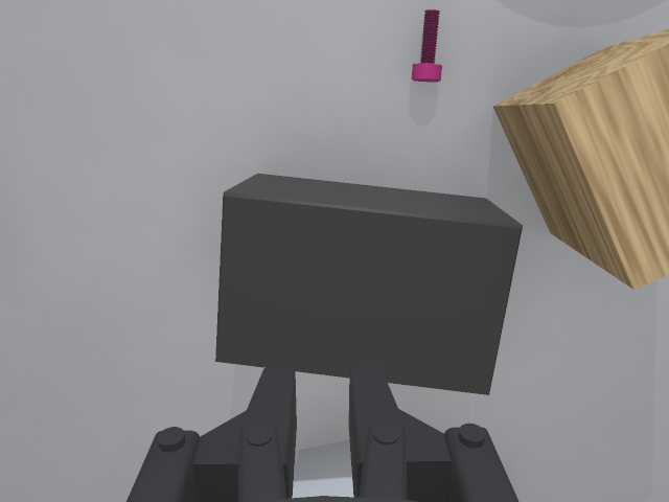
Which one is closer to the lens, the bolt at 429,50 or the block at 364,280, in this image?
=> The block.
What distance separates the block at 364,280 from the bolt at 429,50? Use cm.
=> About 9.4 cm.
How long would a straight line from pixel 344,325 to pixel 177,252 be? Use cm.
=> About 9.7 cm.
